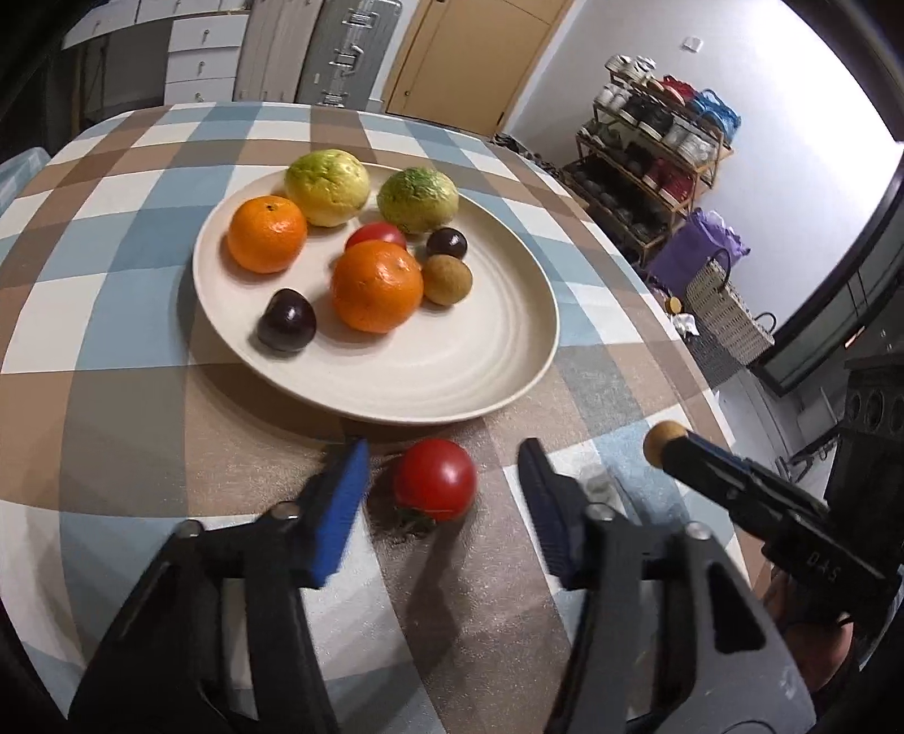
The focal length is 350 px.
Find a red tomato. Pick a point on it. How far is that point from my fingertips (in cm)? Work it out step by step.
Where the fingertips would meet: at (442, 445), depth: about 13.1 cm
Red tomato: at (435, 480), depth: about 11.3 cm
Forward = object depth - fingertip depth = 11.3 - 13.1 = -1.8 cm
Right of the fingertips: about -0.2 cm
Down from the fingertips: about 0.8 cm
Straight-line distance = sqrt(forward^2 + right^2 + down^2) = sqrt((-1.8)^2 + (-0.2)^2 + 0.8^2) = 2.0 cm
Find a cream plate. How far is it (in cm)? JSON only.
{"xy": [452, 372], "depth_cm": 17.3}
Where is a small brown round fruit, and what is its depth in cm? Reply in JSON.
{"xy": [664, 444], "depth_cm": 13.9}
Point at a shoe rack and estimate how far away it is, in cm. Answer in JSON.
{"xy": [649, 153], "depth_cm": 121.7}
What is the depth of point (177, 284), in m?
0.142
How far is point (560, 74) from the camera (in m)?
1.797
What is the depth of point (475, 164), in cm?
39.2
